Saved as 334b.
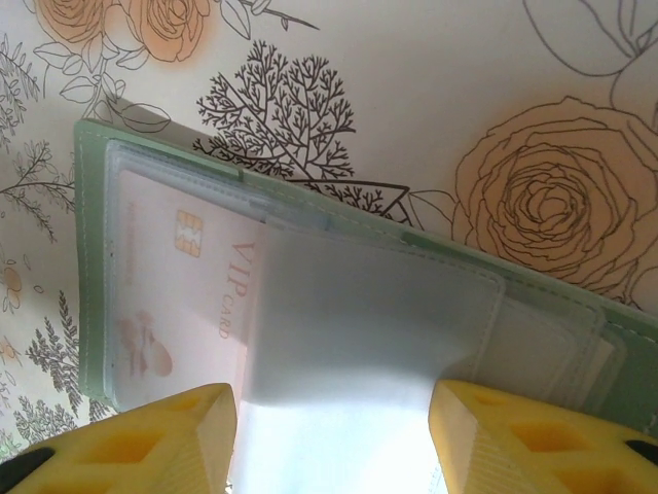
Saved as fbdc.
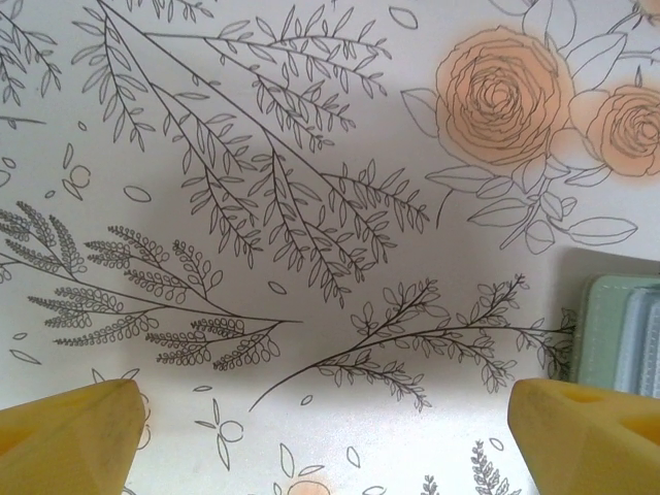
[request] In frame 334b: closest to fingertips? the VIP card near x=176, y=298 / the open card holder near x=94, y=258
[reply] The VIP card
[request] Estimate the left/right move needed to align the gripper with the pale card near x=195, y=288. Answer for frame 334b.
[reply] 3.9 cm to the left
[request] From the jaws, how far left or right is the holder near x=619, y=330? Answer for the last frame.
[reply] 8.3 cm to the right
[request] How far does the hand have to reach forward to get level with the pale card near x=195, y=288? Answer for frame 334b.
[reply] 2.8 cm
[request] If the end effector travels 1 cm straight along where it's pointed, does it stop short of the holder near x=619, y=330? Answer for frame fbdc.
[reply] Yes
